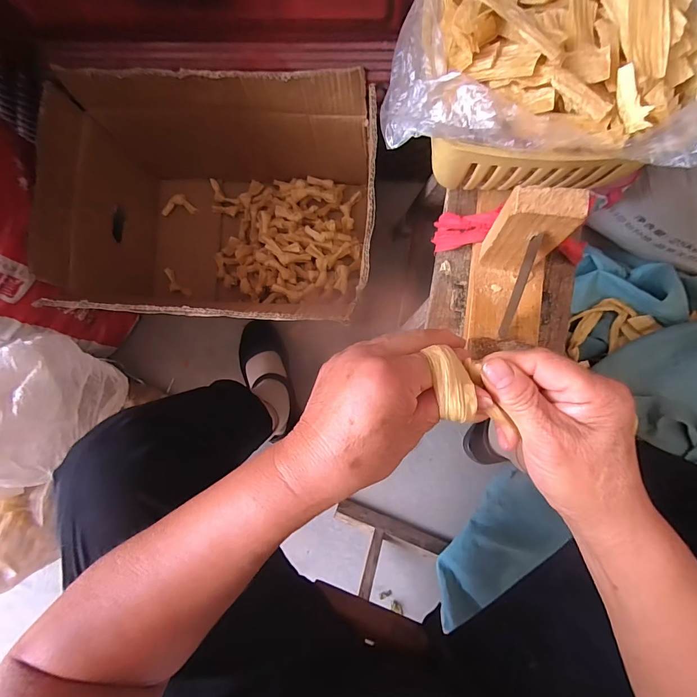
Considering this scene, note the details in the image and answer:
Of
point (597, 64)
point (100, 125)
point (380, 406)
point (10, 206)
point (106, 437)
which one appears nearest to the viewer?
point (380, 406)

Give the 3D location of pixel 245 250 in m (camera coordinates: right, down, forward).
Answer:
(-0.188, -0.179, 0.667)

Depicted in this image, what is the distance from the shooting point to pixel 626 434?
19.5cm

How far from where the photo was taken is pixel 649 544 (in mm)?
197

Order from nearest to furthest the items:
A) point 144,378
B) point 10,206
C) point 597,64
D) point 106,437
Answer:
point 597,64 → point 106,437 → point 10,206 → point 144,378

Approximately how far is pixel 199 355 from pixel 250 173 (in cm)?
37.1

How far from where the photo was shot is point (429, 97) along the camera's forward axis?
0.235 meters

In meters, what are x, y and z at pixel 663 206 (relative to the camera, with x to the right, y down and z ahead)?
(0.437, -0.197, 0.508)

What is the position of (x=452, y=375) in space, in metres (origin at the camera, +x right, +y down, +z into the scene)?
(0.060, 0.015, 0.212)

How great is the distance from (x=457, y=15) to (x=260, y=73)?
0.300 m

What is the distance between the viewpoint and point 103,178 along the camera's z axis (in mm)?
588

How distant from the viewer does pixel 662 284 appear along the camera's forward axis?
1.885 feet

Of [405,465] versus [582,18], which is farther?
[405,465]

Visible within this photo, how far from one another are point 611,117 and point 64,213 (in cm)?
64.9

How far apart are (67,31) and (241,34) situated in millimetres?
214

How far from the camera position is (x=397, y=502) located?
26.48 inches

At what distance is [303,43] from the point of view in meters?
0.433

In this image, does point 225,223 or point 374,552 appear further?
point 225,223

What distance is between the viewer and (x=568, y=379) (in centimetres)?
20.3

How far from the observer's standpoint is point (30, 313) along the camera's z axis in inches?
20.61

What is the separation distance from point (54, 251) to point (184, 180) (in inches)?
11.48

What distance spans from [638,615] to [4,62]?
84.5cm

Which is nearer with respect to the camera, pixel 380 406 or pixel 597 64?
pixel 380 406
